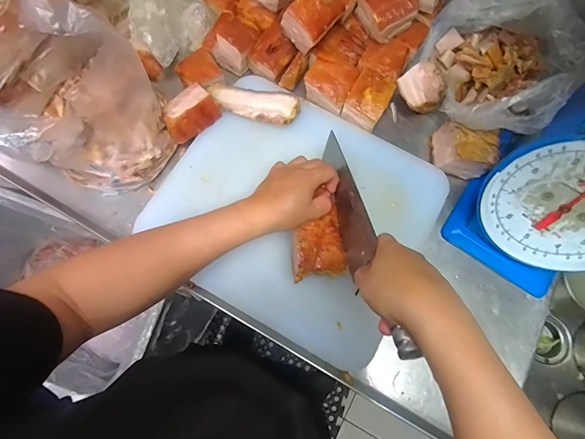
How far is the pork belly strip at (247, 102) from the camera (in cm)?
53.9
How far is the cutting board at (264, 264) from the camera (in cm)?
52.4
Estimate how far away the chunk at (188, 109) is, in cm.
52.6
